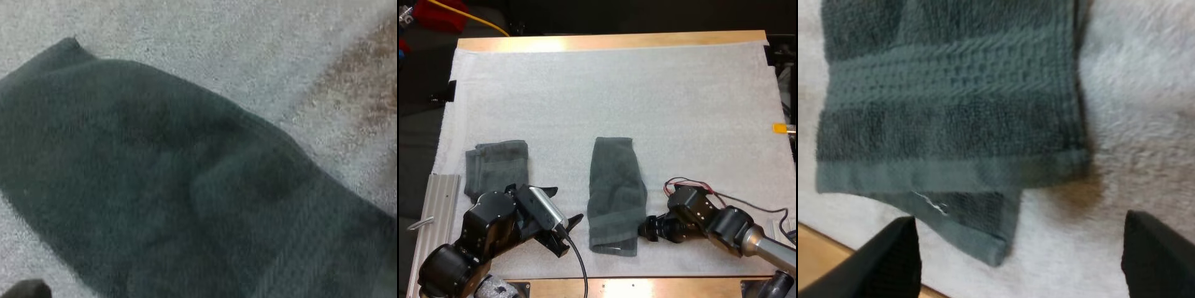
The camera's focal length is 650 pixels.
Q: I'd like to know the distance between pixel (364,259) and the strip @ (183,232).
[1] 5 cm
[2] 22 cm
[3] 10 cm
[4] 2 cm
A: 3
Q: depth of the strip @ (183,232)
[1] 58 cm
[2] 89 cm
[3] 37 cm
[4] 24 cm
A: 3
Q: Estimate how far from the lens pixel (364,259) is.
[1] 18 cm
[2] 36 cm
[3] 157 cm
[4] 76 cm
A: 2
